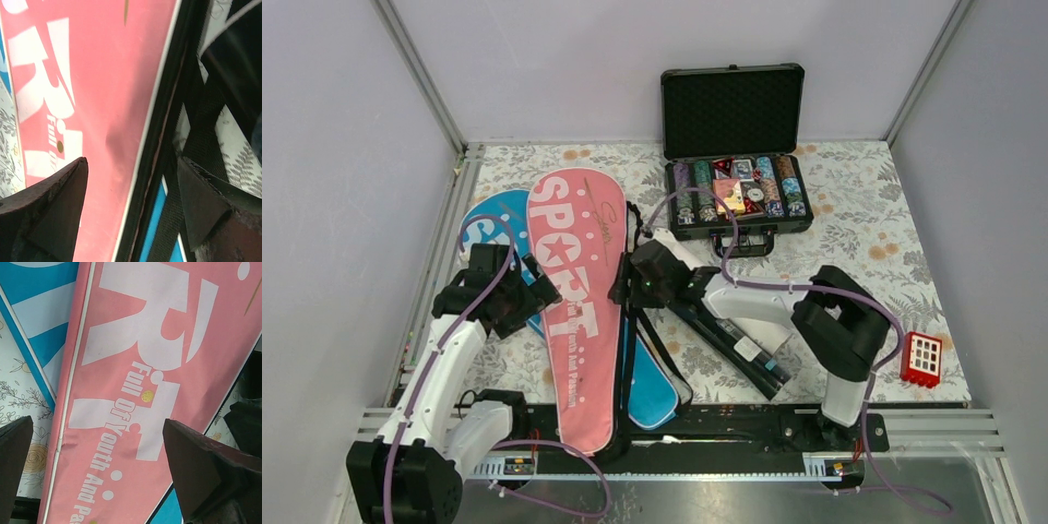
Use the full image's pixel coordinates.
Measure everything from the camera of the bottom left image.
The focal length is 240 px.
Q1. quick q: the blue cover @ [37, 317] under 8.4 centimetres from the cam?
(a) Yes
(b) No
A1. b

